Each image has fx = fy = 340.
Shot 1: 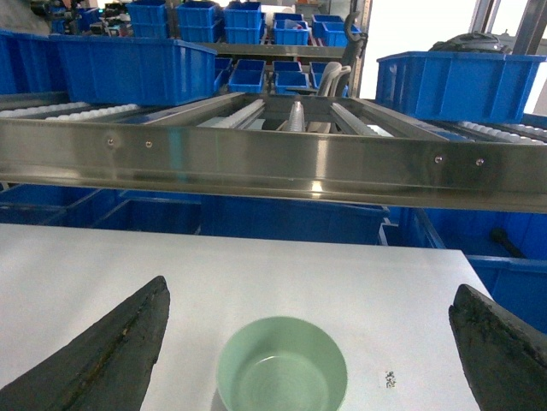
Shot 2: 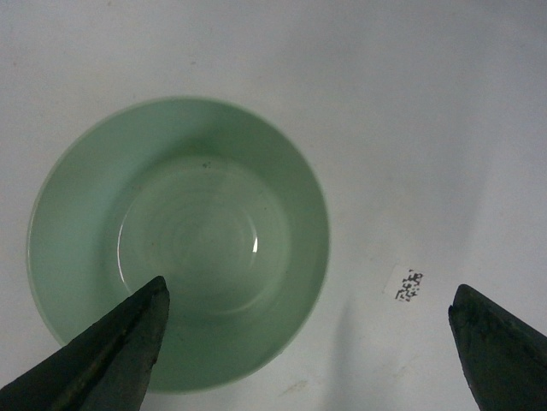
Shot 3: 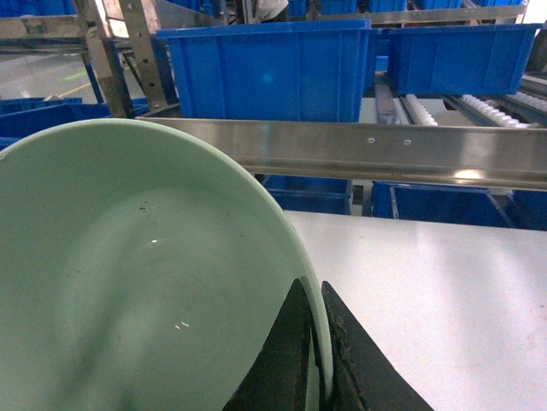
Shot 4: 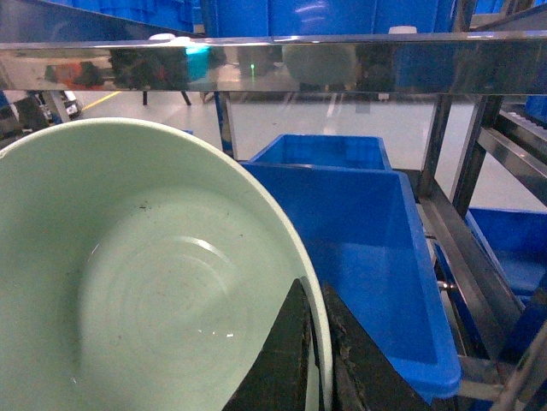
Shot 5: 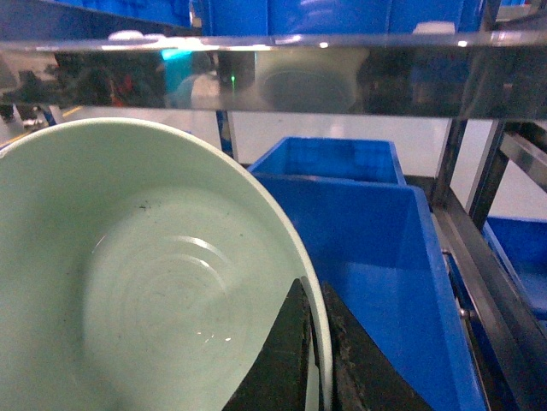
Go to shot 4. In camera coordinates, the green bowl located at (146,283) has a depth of 123 mm.
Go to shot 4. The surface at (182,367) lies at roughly 119 mm from the camera.
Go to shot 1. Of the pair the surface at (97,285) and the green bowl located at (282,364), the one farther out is the surface at (97,285).
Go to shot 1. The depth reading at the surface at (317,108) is 1250 mm.
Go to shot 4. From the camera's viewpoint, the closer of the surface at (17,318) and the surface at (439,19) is the surface at (17,318).
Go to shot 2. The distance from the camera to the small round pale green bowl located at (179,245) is 178 mm.
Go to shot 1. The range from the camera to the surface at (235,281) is 471 mm.
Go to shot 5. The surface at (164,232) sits 122 mm from the camera.
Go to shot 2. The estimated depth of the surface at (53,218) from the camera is 142 mm.
